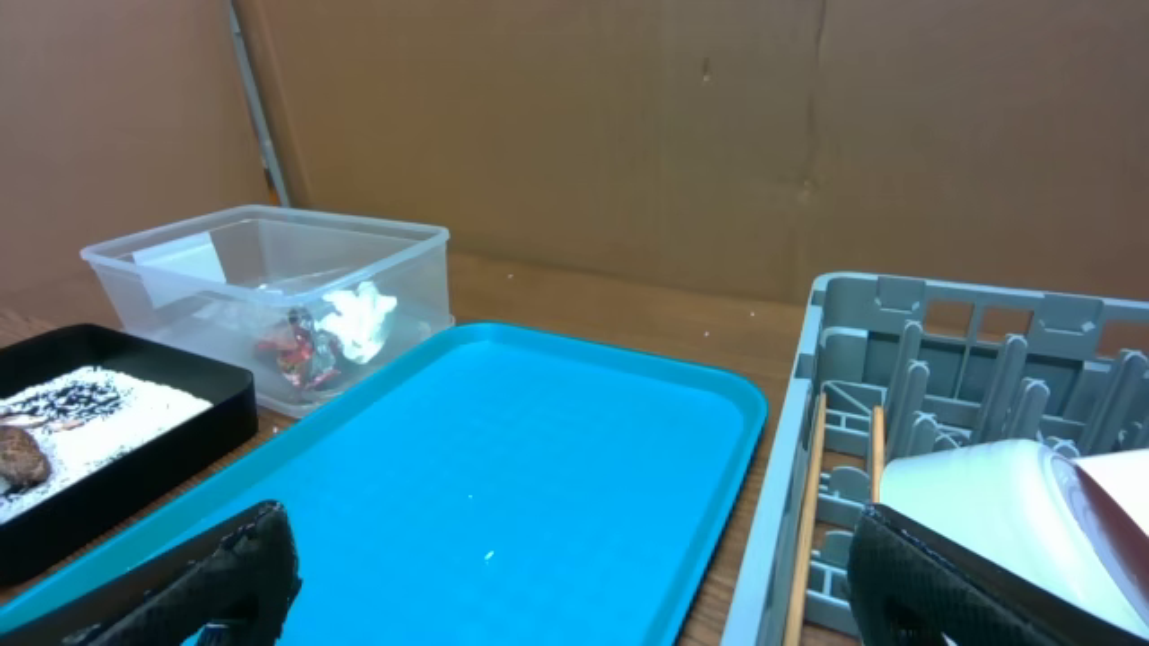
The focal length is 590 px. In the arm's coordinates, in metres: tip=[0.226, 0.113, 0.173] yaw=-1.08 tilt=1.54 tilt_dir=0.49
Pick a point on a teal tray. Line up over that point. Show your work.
Teal tray: pixel (505, 487)
Spot straight below the gripper: below the picture
Gap right in the picture ≈ -0.051 m
Gap up in the picture ≈ 0.220 m
Picture right, in the arm's axes = (cos(yaw), sin(yaw)) = (cos(-1.08), sin(-1.08)) = (0.471, -0.882)
Picture up, in the arm's axes = (-sin(yaw), cos(yaw)) = (0.882, 0.471)
Move = gap right × picture right + gap up × picture up = -0.051 × (0.471, -0.882) + 0.220 × (0.882, 0.471) = (0.170, 0.149) m
Target = tip + move = (0.226, 0.113) + (0.170, 0.149) = (0.396, 0.262) m
Distance to move = √(0.170² + 0.149²) = 0.226 m
Lined up already (within 0.02 m)? 0.226 ≥ 0.02, so no
